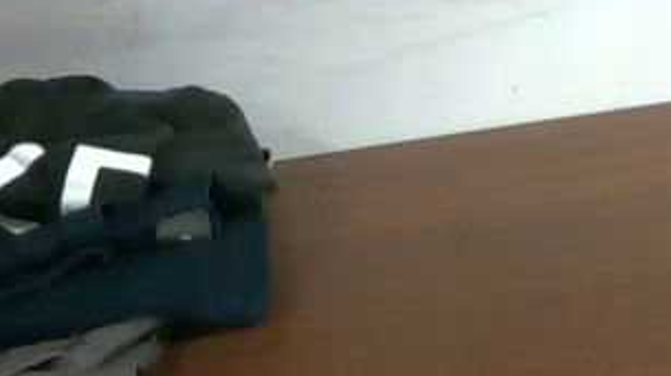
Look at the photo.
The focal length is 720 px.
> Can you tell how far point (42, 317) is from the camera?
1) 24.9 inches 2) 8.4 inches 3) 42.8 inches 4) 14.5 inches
4)
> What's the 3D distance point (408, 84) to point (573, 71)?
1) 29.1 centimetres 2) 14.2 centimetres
2)
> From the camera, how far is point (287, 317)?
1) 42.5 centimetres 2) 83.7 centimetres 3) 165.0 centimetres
1)
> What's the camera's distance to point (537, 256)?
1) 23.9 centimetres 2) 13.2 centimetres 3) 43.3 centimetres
3)
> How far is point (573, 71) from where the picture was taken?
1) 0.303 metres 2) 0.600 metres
2)
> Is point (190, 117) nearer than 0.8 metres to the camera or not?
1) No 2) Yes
2)
